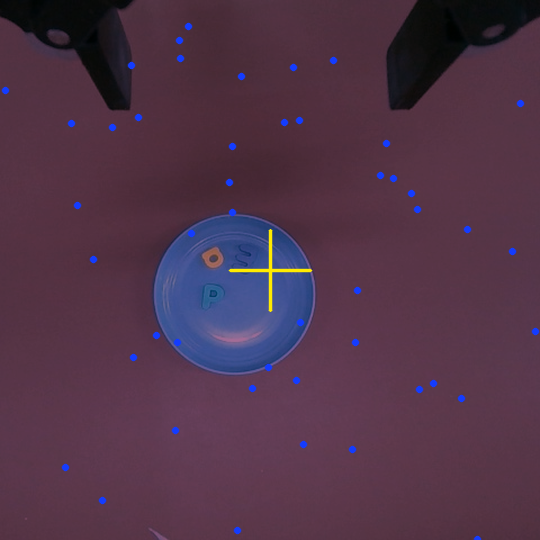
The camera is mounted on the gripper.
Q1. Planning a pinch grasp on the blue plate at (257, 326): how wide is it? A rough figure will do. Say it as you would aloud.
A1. eight inches

